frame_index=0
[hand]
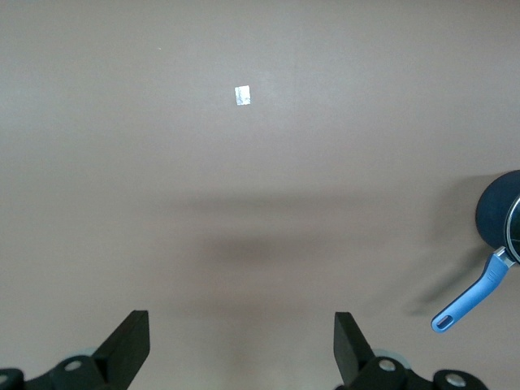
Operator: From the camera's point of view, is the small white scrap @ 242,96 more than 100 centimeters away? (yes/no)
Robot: no
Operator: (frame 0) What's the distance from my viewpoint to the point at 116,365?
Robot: 11.8 centimeters
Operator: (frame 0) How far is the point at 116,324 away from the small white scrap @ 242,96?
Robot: 51.8 centimeters
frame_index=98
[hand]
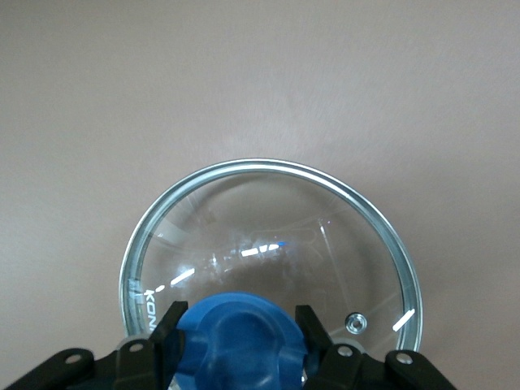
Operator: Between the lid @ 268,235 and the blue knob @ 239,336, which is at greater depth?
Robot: the lid
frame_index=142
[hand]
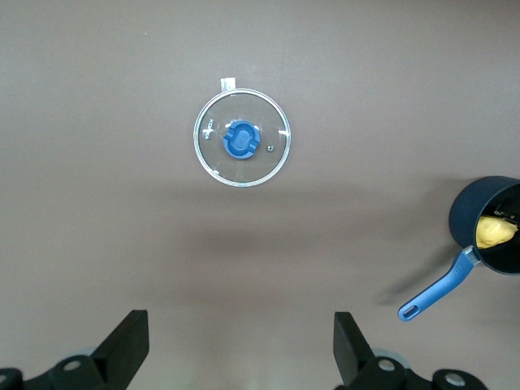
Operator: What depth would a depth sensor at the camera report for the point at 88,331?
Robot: 64.7 centimeters
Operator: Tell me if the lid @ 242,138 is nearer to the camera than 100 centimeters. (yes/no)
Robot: yes
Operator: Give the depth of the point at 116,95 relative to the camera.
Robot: 54.0 centimeters
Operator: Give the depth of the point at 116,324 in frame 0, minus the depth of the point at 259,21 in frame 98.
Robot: 42.7 centimeters
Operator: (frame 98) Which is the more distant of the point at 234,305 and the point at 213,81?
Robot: the point at 213,81
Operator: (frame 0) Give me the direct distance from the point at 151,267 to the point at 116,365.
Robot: 52.6 centimeters
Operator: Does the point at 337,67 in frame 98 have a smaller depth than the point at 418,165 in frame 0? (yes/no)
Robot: yes
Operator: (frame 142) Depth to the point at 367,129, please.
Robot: 56.3 centimeters
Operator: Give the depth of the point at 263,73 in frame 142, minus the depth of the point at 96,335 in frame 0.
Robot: -11.2 centimeters
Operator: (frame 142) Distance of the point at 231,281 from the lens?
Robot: 62.7 centimeters
